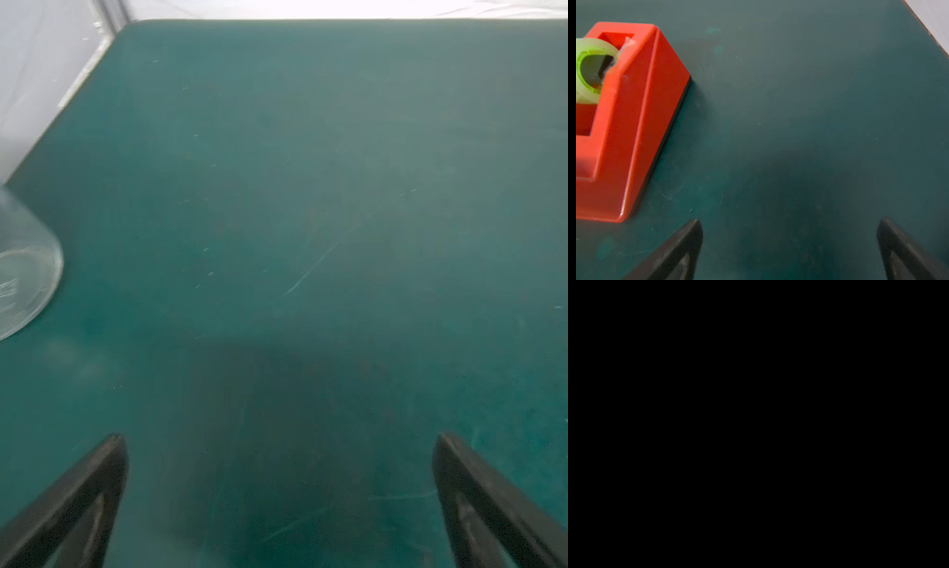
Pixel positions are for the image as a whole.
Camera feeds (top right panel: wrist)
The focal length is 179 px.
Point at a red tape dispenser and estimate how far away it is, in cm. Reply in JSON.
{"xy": [605, 126], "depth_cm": 12.5}
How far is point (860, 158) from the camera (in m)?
0.173
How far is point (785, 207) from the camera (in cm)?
15.3
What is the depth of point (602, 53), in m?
0.140
